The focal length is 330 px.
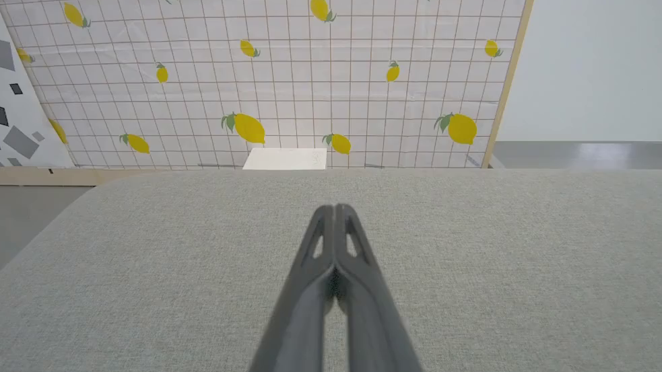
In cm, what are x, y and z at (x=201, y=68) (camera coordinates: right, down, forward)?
(-33.7, -30.5, 84.9)

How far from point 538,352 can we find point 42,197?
1.368 metres

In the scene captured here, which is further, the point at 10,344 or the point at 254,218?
the point at 254,218

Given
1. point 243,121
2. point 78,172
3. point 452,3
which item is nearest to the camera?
point 452,3

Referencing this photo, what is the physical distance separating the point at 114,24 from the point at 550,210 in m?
0.973

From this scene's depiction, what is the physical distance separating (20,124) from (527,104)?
1.562 m

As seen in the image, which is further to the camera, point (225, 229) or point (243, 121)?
point (243, 121)

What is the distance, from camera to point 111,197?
0.416 metres

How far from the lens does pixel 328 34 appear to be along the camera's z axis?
80.4 cm

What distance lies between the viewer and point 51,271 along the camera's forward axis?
302 mm

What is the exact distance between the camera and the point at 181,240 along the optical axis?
0.330 m

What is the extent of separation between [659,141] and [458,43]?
0.914m

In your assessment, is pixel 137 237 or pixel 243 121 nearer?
pixel 137 237

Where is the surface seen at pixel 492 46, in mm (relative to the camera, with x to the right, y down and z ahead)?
(392, -340, 815)

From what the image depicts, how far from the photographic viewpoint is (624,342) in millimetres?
229

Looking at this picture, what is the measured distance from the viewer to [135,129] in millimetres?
950

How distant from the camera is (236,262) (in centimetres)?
30.1

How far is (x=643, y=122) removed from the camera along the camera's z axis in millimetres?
1098

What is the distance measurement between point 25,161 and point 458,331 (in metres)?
1.340

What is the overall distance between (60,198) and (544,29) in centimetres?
156.5

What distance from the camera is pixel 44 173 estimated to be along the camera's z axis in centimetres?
104.0

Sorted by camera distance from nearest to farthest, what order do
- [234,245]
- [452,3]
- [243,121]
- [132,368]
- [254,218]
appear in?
[132,368] < [234,245] < [254,218] < [452,3] < [243,121]

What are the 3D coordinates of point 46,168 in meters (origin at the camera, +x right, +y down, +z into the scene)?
(-0.928, -0.058, 1.027)
